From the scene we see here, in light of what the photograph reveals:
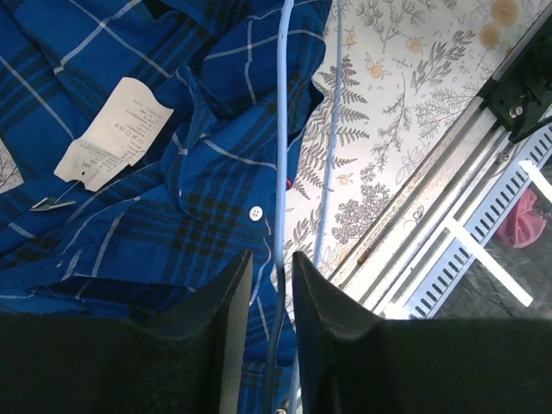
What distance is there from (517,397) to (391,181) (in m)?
0.359

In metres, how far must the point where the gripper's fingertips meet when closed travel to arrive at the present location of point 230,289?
0.046

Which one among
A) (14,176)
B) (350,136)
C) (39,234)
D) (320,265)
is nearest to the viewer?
(320,265)

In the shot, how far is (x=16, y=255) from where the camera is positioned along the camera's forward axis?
19.9 centimetres

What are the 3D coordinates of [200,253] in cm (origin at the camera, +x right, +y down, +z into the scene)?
(-6.0, 3.2, 26.0)

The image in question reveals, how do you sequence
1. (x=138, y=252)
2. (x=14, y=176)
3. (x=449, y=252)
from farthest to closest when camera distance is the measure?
(x=449, y=252)
(x=14, y=176)
(x=138, y=252)

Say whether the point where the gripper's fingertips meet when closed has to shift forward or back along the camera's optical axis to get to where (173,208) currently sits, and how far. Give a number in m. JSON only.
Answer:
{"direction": "forward", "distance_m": 0.083}

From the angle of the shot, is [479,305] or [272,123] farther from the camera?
[479,305]

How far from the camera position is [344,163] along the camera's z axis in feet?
1.168

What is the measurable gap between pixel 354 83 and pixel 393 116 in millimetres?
58

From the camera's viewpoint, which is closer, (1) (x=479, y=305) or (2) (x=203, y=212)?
(2) (x=203, y=212)

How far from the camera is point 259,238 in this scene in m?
0.272

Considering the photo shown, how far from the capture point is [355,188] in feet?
1.180

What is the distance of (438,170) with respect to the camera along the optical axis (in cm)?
38.4

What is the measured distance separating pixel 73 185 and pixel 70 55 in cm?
11.2

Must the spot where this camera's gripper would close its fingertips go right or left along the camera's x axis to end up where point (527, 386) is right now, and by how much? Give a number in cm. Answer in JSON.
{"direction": "right", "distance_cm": 2.6}

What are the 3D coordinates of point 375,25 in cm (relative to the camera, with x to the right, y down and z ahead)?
(10.6, -20.3, 36.1)

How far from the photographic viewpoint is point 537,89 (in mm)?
397

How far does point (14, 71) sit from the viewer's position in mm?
270

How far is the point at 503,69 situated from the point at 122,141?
1.426ft

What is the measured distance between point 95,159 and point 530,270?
500 mm

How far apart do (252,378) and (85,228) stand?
199 millimetres

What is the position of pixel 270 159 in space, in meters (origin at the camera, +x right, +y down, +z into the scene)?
(-0.006, -0.041, 0.264)

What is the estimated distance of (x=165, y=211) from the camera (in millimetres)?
232

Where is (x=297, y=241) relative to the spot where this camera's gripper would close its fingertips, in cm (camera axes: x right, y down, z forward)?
(2.3, 1.2, 19.7)

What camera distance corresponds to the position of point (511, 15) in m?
0.403

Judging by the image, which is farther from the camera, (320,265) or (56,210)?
(56,210)
